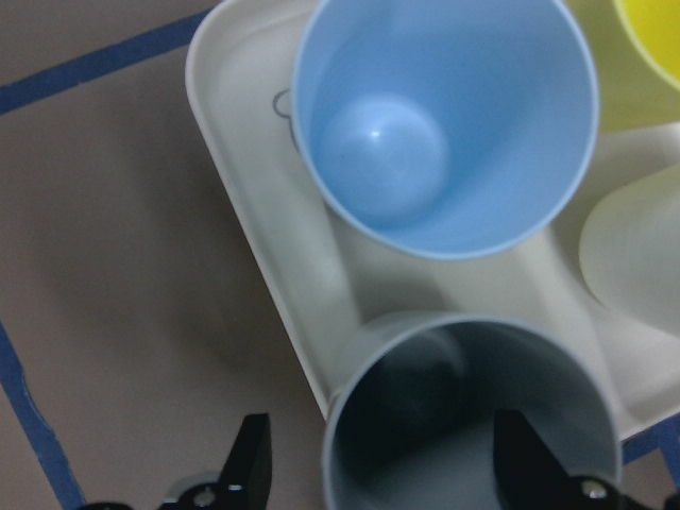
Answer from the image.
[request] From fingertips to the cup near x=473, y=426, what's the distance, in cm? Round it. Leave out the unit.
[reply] 5
